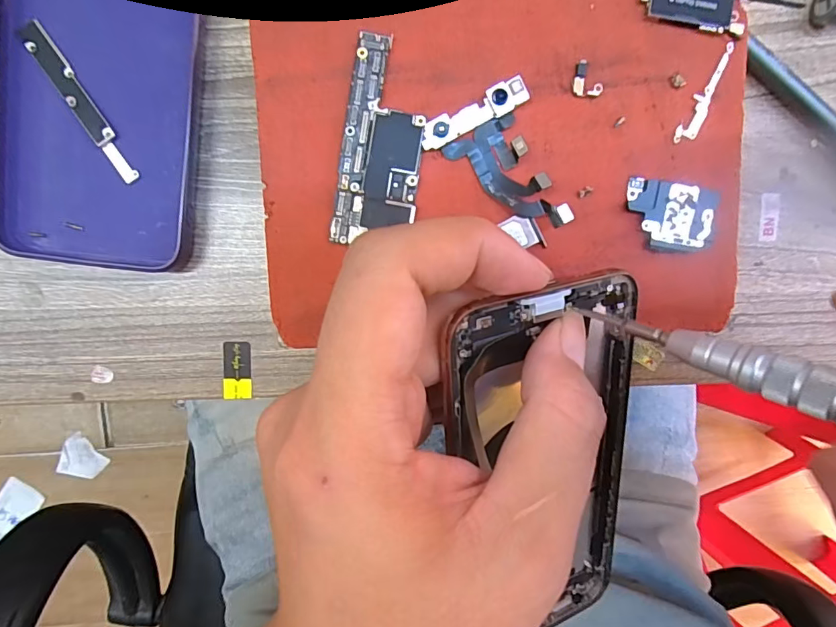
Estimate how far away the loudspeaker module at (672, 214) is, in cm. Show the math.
Endpoints: (625, 204), (719, 204)
Real size ≈ 3.2 cm
Size in pixels = 719 - 625 = 94 px
Focal length ≈ 470 px
Distance from the camera = focal length · real size / size in pixels = 470 · 3.2 / 94 = 16.0 cm
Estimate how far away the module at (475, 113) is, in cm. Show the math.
Endpoints: (422, 140), (526, 86)
Real size ≈ 3.7 cm
Size in pixels = √((526 - 422)² + (140 - 86)²) = 117 px
Distance from the camera = focal length · real size / size in pixels = 470 · 3.7 / 117 = 14.9 cm
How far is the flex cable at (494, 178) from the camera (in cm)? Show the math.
Endpoints: (490, 120), (557, 228)
Real size ≈ 4.1 cm
Size in pixels = √((557 - 490)² + (228 - 120)²) = 127 px
Distance from the camera = focal length · real size / size in pixels = 470 · 4.1 / 127 = 15.2 cm
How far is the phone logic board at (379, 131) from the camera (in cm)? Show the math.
Endpoints: (377, 33), (349, 243)
Real size ≈ 6.8 cm
Size in pixels = √((377 - 349)² + (243 - 33)²) = 212 px
Distance from the camera = focal length · real size / size in pixels = 470 · 6.8 / 212 = 15.1 cm
